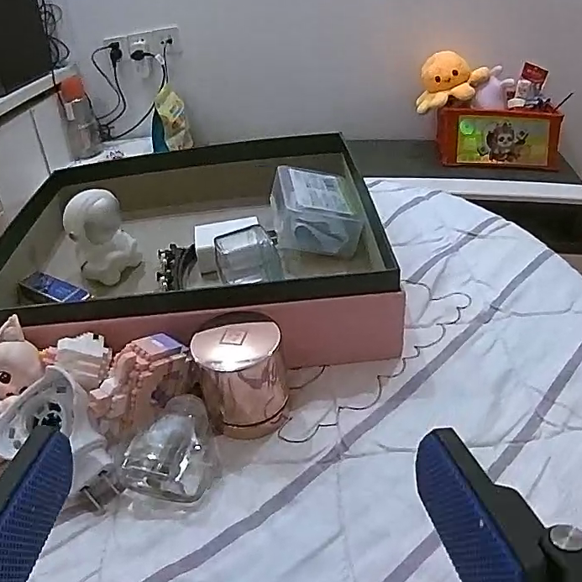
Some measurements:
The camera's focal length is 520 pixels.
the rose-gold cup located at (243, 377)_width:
4.2 cm.
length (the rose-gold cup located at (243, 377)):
6.5 cm.
